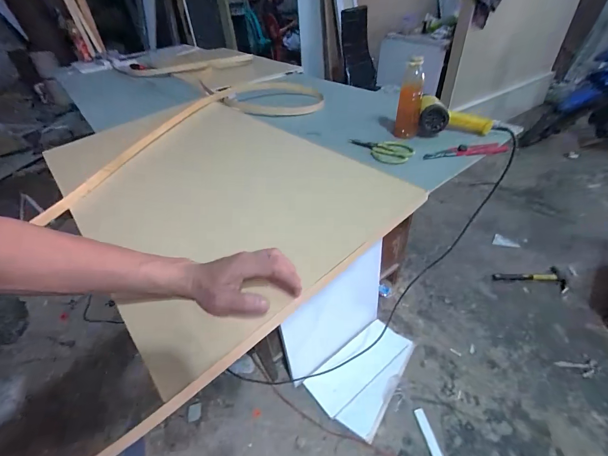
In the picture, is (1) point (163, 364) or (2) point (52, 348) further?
(2) point (52, 348)

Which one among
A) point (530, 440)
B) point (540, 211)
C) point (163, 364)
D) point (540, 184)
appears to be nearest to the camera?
point (163, 364)

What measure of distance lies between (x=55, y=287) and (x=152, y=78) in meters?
1.602

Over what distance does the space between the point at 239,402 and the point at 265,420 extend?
113 mm

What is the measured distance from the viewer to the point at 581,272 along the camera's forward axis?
1.456m

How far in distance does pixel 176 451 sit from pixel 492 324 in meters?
1.304

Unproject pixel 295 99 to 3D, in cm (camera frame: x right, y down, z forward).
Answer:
(-3.1, -49.4, 114.6)

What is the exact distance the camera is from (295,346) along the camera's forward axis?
1.059 m

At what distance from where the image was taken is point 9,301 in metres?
1.490

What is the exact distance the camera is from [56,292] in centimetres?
32.9

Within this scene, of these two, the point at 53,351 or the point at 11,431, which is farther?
the point at 53,351

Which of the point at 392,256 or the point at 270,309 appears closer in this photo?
the point at 270,309

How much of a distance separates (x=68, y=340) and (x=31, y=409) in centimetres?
29.0

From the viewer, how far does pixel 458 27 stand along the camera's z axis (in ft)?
7.030

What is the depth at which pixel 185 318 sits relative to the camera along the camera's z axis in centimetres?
40.8

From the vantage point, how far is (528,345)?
120.2 cm

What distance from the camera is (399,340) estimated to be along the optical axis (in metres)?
1.178

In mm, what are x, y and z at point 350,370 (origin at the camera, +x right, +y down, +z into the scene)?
(177, 540, 1129)

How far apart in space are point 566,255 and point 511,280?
374 millimetres

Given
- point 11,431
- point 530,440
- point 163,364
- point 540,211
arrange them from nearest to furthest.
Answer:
point 163,364
point 530,440
point 11,431
point 540,211

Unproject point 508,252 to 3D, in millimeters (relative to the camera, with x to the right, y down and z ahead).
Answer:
(1094, 130, 1600)

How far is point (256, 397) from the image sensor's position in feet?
3.588

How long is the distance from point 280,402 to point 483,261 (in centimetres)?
122.3
